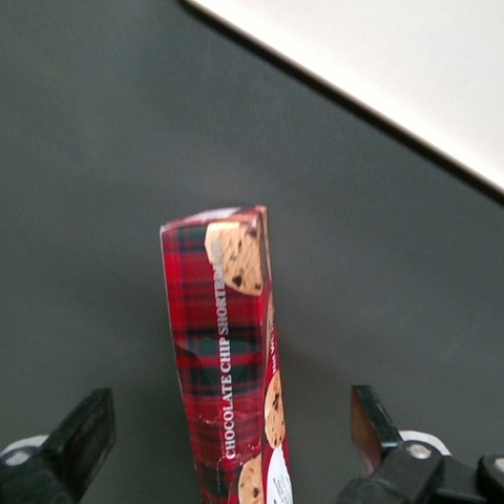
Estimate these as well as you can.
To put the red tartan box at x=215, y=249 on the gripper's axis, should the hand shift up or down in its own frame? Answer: Up
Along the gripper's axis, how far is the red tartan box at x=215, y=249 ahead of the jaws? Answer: 2 cm
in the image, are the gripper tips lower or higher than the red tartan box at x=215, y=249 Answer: Lower
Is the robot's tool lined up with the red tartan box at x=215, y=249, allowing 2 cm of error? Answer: No
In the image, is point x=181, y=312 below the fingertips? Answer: No
